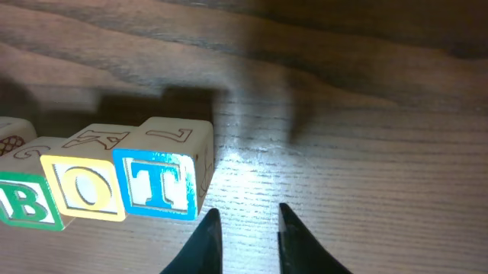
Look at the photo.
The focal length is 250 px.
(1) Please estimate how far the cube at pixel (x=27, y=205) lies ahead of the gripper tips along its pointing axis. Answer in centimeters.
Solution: Roughly 0.9cm
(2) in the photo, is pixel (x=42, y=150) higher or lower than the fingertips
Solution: Higher
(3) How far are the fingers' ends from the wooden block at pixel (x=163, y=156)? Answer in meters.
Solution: Roughly 0.040m
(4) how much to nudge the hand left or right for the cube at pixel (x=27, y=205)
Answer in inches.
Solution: 3.5in left
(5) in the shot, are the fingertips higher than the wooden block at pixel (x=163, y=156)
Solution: No
